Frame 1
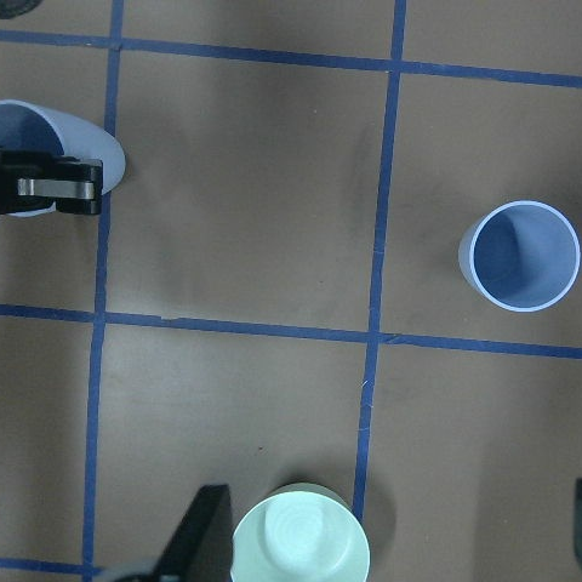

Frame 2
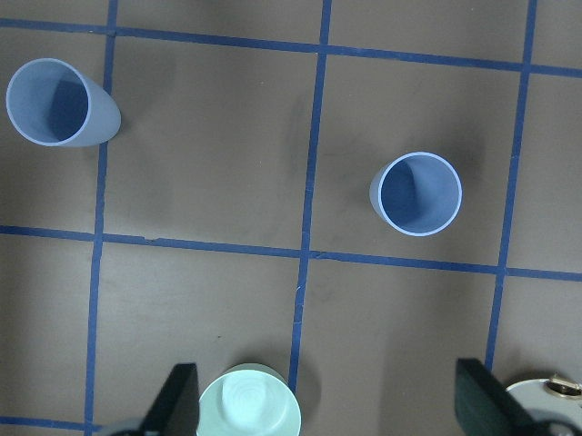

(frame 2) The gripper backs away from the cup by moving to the right.
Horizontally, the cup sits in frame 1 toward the right.
